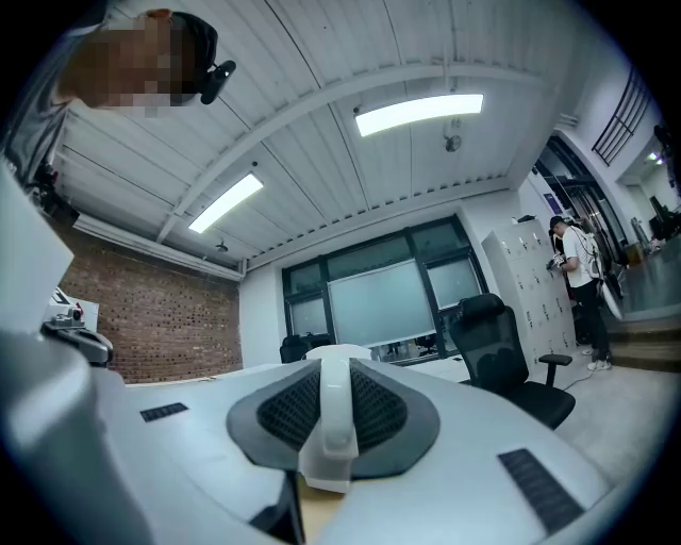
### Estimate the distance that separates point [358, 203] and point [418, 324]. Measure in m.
2.185 metres.

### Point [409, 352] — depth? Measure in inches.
94.0 inches.

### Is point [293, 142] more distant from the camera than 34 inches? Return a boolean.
True

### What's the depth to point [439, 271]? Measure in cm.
244.2 centimetres.

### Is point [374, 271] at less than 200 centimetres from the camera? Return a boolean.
False

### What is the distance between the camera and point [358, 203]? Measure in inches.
96.4 inches.

